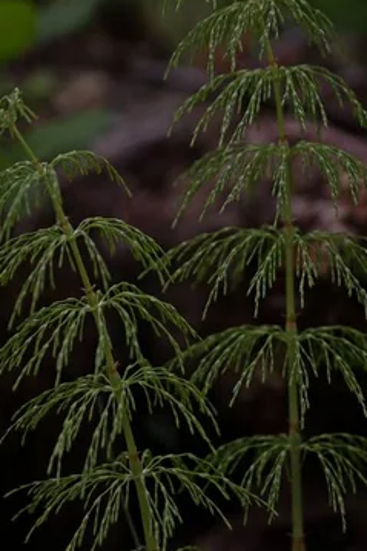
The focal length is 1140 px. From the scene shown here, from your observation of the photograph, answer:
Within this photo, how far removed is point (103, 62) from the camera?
400cm

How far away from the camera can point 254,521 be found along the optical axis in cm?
233

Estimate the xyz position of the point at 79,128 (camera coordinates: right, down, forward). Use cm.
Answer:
(-23, -32, 246)

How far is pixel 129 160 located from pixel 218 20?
136cm

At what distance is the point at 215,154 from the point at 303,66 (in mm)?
164

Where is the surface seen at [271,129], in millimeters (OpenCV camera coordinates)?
(206, -343, 2668)

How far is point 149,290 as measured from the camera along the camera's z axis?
2426 mm

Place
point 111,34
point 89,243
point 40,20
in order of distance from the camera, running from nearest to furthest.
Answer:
point 89,243
point 40,20
point 111,34

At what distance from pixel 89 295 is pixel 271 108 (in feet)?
5.26

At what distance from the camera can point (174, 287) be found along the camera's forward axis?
7.88 ft

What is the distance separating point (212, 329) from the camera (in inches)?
91.1

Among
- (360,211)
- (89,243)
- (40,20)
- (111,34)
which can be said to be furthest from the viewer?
(111,34)

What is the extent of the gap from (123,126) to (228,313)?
0.85m

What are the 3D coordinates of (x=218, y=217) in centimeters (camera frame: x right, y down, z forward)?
(8, -13, 245)

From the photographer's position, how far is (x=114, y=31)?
447cm

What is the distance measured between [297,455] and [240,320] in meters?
0.76

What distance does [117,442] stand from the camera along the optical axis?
238 cm

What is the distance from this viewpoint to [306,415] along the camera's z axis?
89.5 inches

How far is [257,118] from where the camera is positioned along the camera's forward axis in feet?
8.45

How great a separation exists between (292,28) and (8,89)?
1.43 m

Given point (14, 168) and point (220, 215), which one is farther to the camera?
point (220, 215)

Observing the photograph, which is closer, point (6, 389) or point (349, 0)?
point (6, 389)

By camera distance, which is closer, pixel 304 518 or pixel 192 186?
pixel 192 186
